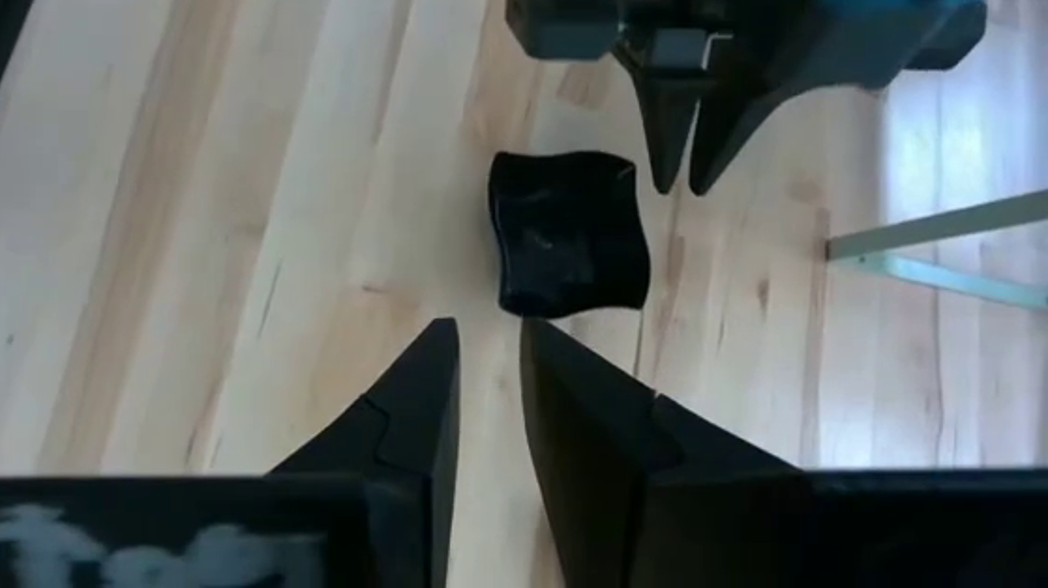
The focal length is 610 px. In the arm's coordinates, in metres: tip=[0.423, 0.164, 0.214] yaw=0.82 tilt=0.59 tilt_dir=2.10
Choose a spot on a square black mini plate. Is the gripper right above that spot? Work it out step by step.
Square black mini plate: at (570, 255)
Spot straight below the gripper: (387, 367)
Error right in the picture ≈ 0.102 m
Error up in the picture ≈ 0.062 m
Picture right, in the arm's axes = (cos(yaw), sin(yaw)) = (cos(0.82), sin(0.82)) = (0.682, 0.731)
Picture up, in the arm's axes = (-sin(yaw), cos(yaw)) = (-0.731, 0.682)
Move = error right · picture right + error up · picture up = 0.102 · (0.682, 0.731) + 0.062 · (-0.731, 0.682) = (0.024, 0.117) m
New position = tip + move = (0.423, 0.164) + (0.024, 0.117) = (0.447, 0.281) m
Length of the move = √(0.024² + 0.117²) = 0.119 m
Lined up (within 0.02 m)? 0.119 ≥ 0.02, so no
